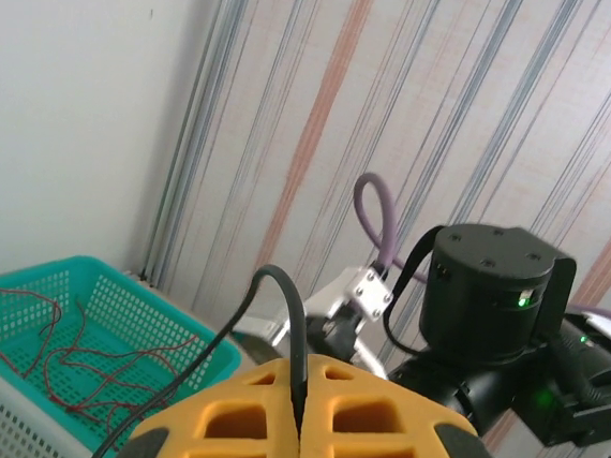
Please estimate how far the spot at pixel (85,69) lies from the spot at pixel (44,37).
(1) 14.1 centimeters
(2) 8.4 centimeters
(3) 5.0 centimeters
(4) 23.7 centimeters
2
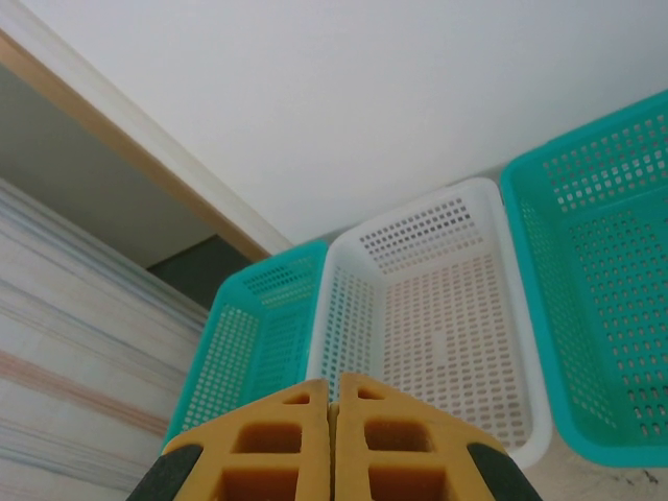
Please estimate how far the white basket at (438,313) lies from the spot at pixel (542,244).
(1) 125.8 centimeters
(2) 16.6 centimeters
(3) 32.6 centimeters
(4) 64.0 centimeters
2
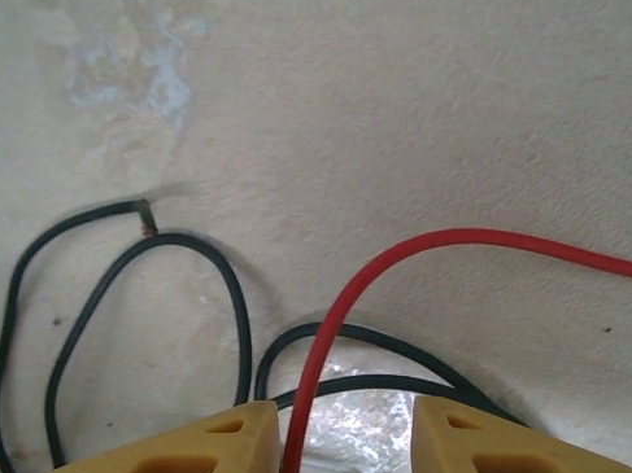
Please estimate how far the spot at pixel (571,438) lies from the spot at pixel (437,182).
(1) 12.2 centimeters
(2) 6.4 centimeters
2
